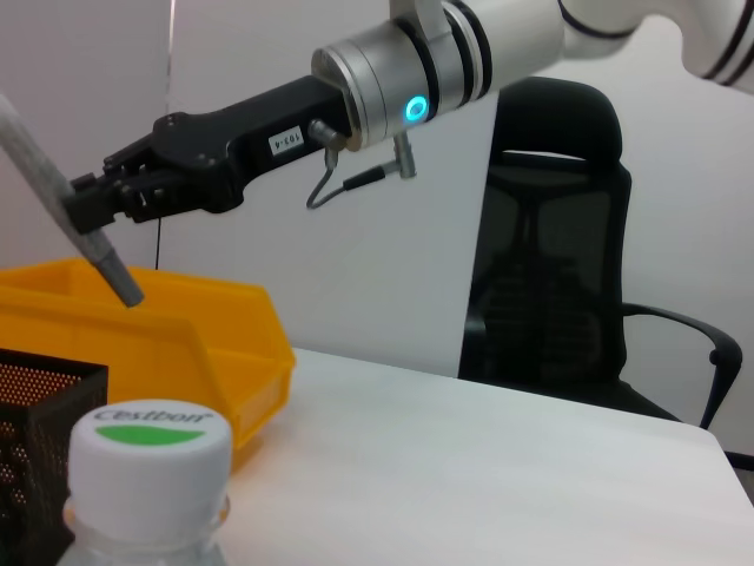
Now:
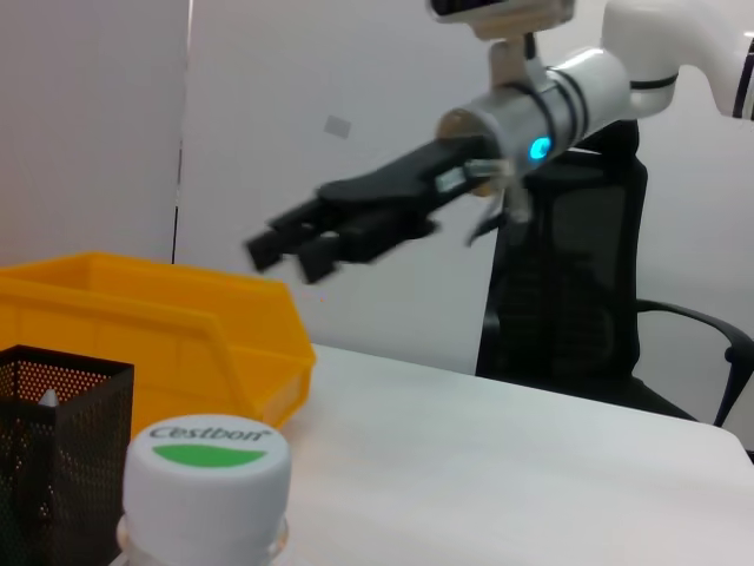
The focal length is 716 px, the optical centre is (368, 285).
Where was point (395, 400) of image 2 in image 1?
[376, 402]
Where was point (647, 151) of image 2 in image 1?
[632, 157]
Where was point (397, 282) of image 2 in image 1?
[379, 286]
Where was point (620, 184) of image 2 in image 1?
[604, 189]
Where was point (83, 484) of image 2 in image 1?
[57, 483]
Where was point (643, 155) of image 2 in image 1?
[628, 160]
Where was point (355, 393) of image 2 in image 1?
[336, 396]
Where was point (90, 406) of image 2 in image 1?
[63, 406]
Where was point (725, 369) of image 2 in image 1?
[709, 372]
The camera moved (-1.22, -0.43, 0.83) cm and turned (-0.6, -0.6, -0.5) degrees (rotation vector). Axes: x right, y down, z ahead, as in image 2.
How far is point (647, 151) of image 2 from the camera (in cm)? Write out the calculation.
Match in image 1: (632, 157)
Lens distortion: small
With the camera's turn undone = (632, 157) rotated by (0.6, 0.6, 0.5) degrees = (642, 151)
Shift in x = 642 - 647 = -5 px, too small to triangulate
Depth ~ 223.0 cm
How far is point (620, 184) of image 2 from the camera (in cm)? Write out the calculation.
Match in image 1: (604, 189)
Lens distortion: small
With the camera's turn undone = (604, 189) rotated by (0.6, 0.6, 0.5) degrees = (614, 183)
Shift in x = 614 - 620 = -6 px, too small to triangulate
Depth ~ 180.5 cm
